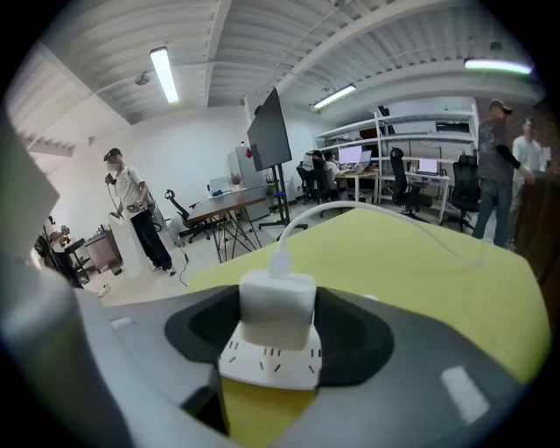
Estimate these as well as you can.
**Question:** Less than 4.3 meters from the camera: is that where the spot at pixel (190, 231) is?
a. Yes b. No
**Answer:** a.

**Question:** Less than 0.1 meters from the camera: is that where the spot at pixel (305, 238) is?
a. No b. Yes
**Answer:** a.

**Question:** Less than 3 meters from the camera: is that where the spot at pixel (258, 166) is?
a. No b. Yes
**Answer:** b.

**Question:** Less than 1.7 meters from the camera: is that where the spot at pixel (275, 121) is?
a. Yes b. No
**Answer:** a.

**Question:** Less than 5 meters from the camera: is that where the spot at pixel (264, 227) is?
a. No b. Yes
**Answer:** b.

